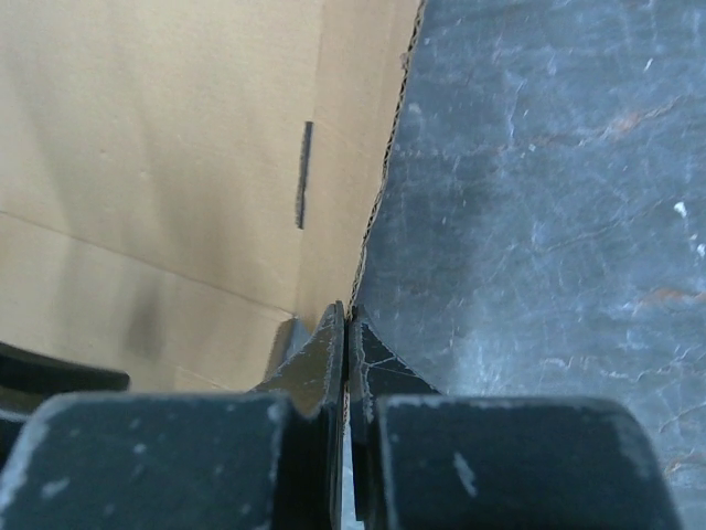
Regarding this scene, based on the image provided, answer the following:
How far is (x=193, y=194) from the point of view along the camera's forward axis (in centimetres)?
24.5

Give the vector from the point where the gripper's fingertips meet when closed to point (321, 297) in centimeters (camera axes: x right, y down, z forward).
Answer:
(-1.5, 0.0, 7.8)

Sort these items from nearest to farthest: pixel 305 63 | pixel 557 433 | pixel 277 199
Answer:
pixel 557 433 → pixel 305 63 → pixel 277 199

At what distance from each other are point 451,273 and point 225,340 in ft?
0.461

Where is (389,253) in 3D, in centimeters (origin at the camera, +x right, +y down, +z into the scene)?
(2.3, -0.8, 26.5)

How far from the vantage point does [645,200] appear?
0.238m

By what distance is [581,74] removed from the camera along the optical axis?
0.252 m

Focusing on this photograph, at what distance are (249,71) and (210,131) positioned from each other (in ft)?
0.133

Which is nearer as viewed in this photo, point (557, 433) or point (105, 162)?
point (557, 433)

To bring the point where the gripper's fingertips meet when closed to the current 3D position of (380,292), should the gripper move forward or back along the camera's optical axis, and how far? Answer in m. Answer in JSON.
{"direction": "forward", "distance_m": 0.114}

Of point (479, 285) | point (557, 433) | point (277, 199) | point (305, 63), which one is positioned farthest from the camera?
point (479, 285)

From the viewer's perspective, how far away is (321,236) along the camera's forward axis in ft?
0.711

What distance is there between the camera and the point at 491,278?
25.1 cm

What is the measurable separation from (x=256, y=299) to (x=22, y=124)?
7.36 inches

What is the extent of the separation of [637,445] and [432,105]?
265mm

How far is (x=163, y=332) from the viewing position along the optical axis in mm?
261

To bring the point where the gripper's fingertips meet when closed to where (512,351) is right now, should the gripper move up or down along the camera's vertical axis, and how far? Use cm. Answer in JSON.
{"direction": "down", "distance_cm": 3.2}

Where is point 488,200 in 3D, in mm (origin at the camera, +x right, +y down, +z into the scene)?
(81, -39, 256)

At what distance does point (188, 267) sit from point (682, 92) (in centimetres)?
30.5

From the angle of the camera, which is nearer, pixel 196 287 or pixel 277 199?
pixel 277 199

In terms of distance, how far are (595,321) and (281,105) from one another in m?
0.203

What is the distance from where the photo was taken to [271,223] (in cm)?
23.5

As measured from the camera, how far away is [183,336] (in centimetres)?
25.9

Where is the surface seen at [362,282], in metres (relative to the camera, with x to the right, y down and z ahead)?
(0.006, 0.010, 0.266)

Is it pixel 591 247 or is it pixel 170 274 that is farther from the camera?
pixel 170 274

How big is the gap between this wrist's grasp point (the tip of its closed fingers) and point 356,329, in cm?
3.3

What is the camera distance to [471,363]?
0.815 feet
